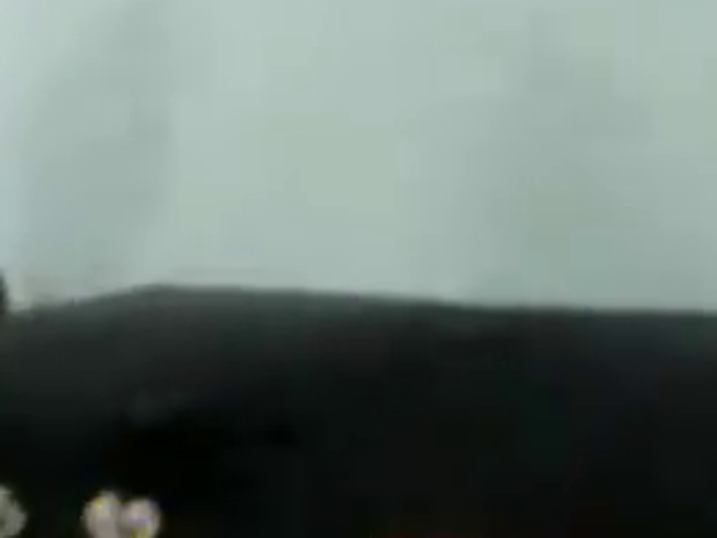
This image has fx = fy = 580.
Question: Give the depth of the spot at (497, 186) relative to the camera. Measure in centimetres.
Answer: 61.5 centimetres.

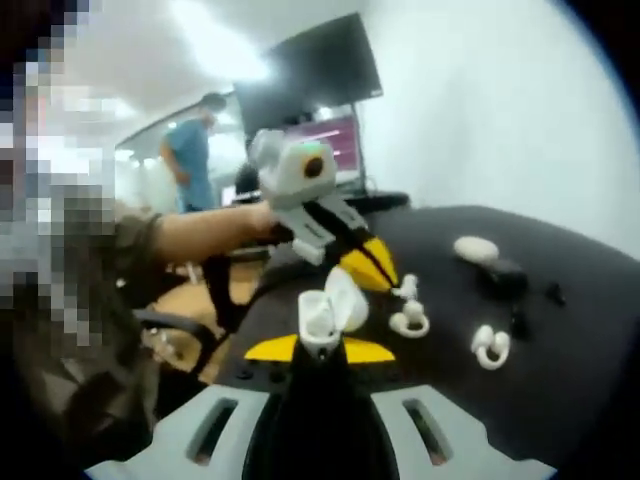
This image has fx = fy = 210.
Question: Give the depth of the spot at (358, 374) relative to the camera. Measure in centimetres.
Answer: 6.9 centimetres.

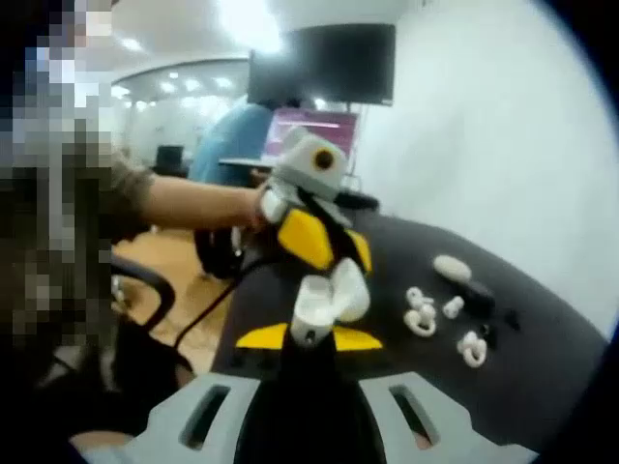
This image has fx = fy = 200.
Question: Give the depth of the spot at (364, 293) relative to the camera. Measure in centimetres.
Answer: 10.3 centimetres.

